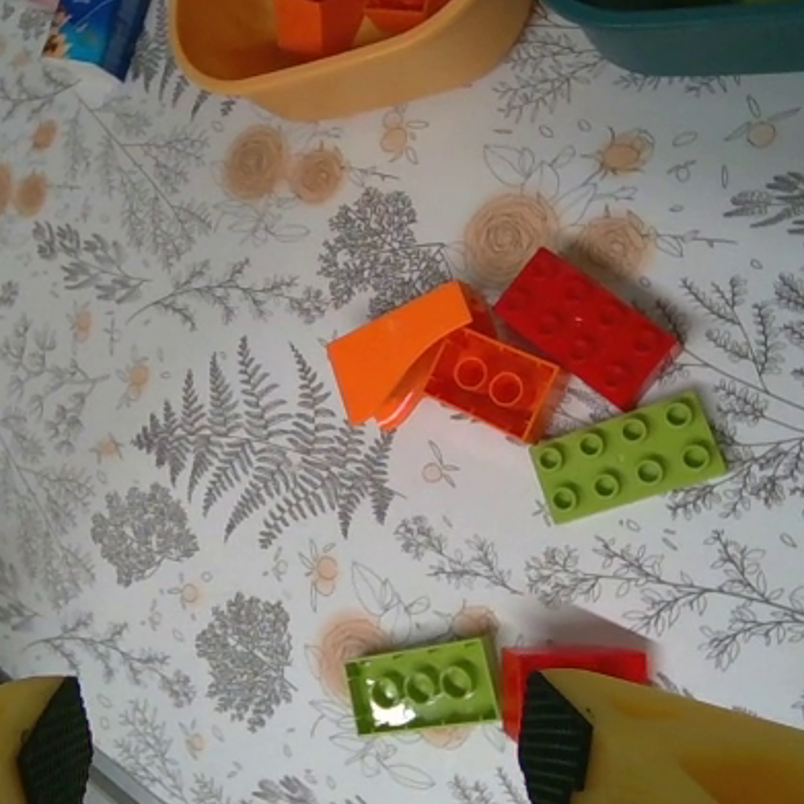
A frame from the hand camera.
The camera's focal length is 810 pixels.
- Reading the camera's view from left to right, is the gripper reached before the small red lego near (585, 327)?
A: yes
B: no
- A
- A person stands in front of the camera, facing it. Which of their hands, right or left, is farther from the green brick near (652, 451)?
A: left
B: right
- B
- Reading the photo row by row from the top, which of the green brick near (652, 451) or the small red lego near (585, 327) would you reach first?
A: the small red lego
B: the green brick
- A
- Scanning the photo from top to bottom, do you reach the small red lego near (585, 327) before the green brick near (652, 451)?
A: yes
B: no
- A
- Sharing only one half of the picture, right or left, which half would mostly show the small red lego near (585, 327)?
A: right
B: left
- A
- After a top-bottom mirror of this image, would the green brick near (652, 451) sit in the left or right half?
A: left
B: right
- B
